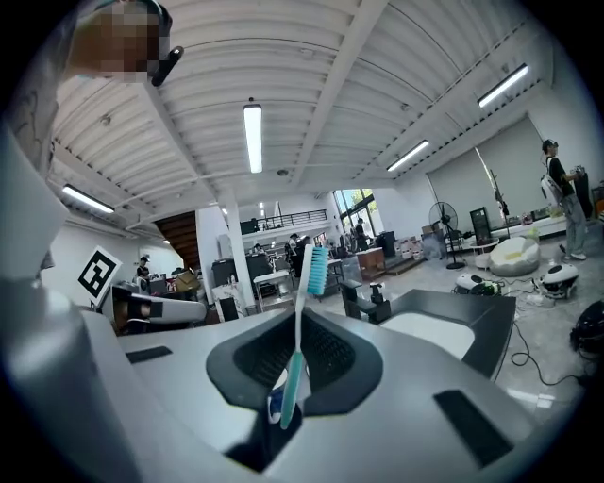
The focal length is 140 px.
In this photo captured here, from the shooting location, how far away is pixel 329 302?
106.18 inches

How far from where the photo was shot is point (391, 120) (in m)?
1.776

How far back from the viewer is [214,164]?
2104 mm

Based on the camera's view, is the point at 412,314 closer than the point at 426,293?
Yes

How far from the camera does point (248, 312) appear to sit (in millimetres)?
2537

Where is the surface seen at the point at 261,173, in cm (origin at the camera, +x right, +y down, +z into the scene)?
(-86.3, -140.4, 278.8)

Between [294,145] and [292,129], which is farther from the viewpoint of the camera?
[294,145]

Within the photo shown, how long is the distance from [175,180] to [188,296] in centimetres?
235.4

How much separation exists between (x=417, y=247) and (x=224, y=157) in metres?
5.420

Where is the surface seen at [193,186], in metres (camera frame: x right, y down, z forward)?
(-2.281, -1.116, 2.459)

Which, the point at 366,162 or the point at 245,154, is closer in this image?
the point at 245,154

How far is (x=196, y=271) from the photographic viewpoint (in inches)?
135.18

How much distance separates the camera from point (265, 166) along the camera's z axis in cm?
259.9

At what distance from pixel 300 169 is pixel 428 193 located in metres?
3.821

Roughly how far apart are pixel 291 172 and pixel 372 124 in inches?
74.44

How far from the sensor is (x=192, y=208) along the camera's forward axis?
275.0 centimetres

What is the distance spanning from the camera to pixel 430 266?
294.5cm

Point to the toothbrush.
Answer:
(292, 377)
